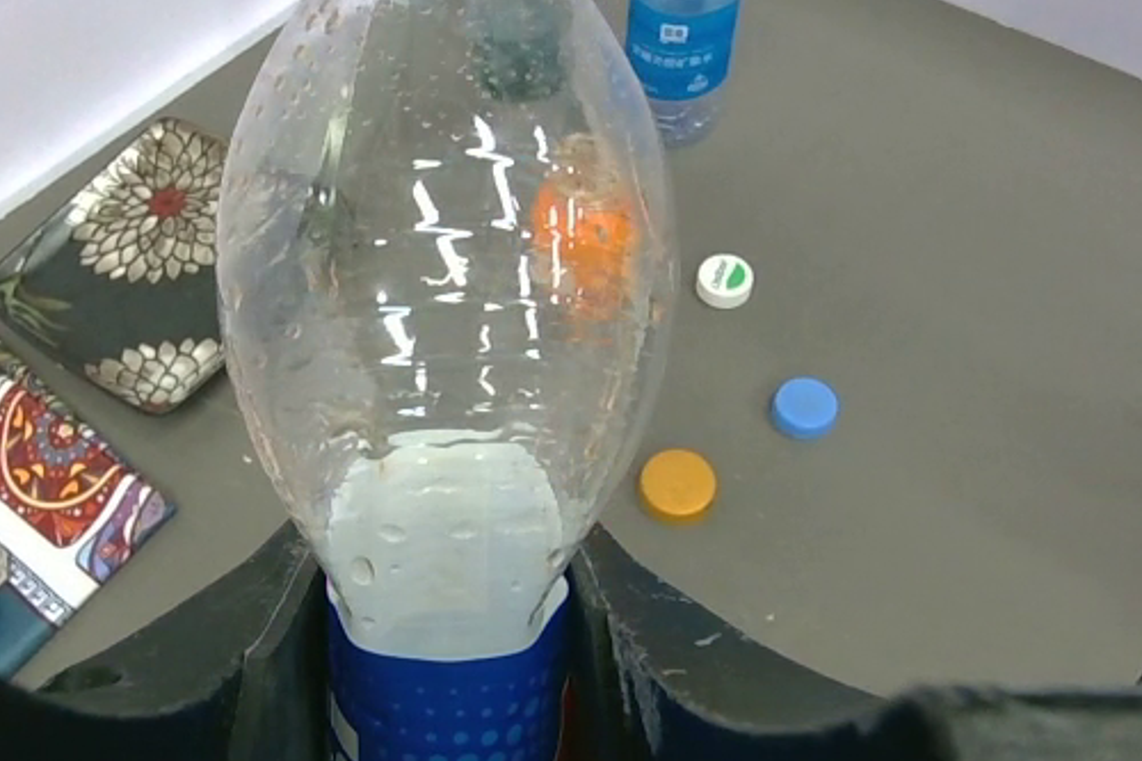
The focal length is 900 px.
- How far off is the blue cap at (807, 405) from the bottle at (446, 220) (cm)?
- 44.3 cm
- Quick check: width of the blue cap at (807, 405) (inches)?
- 1.3 in
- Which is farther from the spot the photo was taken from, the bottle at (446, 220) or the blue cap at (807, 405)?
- the blue cap
